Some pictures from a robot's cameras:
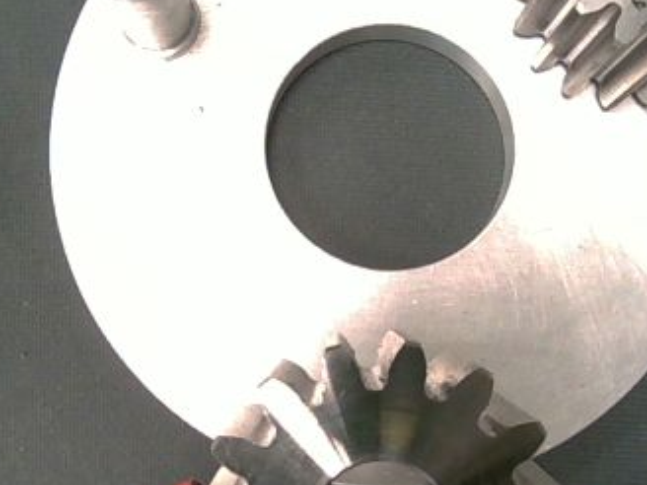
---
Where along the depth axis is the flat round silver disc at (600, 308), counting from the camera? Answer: 0.16 m, roughly.
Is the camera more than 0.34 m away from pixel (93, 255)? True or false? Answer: false
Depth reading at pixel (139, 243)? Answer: Around 0.15 m.
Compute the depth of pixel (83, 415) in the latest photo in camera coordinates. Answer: That's 0.15 m.
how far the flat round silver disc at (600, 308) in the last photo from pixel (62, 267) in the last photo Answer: About 0.11 m.
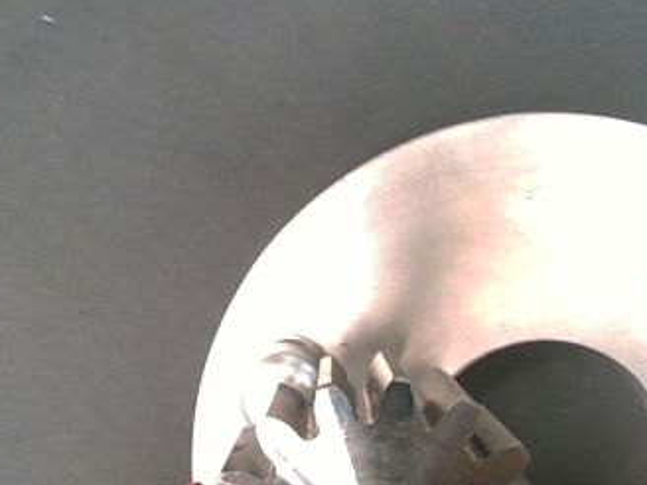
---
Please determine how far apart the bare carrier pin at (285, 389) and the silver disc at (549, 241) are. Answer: I get 0.07 m.
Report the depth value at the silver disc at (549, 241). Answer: 0.15 m, roughly.
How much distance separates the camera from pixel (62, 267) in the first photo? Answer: Estimated at 0.16 m.
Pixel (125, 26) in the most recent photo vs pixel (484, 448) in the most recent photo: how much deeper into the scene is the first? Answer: The gap is 0.07 m.
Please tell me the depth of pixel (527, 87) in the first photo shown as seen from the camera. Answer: It's roughly 0.16 m from the lens.
